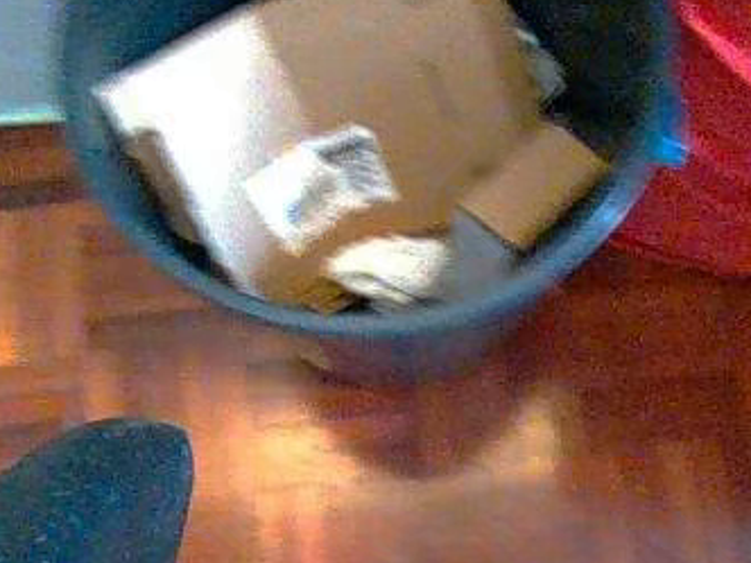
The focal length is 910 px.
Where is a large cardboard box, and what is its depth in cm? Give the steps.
Position in the image: (396, 46)
Opposite edges: (176, 220), (512, 28)
Size in pixels = sqrt((512 - 176)^2 + (220 - 28)^2) = 387 px
True size ≈ 23.8 cm
Depth = focal length * true size / size in pixels = 910 * 23.8 / 387 = 56.0 cm
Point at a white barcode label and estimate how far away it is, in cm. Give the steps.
Position in the image: (335, 175)
Opposite edges: (263, 218), (382, 153)
Size in pixels = sqrt((382 - 263)^2 + (218 - 153)^2) = 136 px
True size ≈ 9.1 cm
Depth = focal length * true size / size in pixels = 910 * 9.1 / 136 = 60.9 cm
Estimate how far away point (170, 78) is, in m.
0.513
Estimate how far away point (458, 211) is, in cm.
53.5
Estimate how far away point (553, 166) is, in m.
0.533
